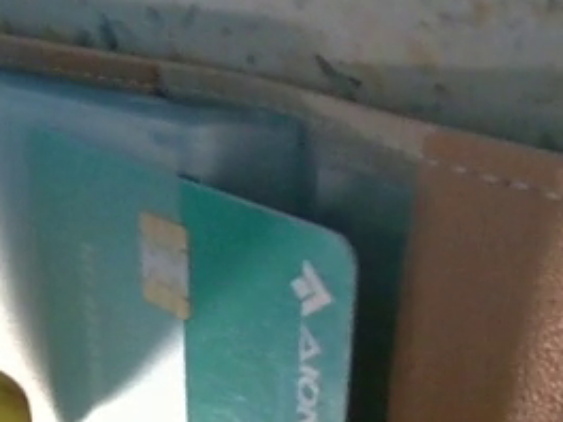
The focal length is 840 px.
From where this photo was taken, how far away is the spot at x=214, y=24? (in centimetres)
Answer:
10.1cm
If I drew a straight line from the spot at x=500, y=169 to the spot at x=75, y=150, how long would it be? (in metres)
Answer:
0.055m
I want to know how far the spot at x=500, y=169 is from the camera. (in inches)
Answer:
2.7in
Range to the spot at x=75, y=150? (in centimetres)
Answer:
10.4cm
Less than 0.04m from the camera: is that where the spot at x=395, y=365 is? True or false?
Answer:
false
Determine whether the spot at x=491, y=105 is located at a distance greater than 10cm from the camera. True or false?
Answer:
false
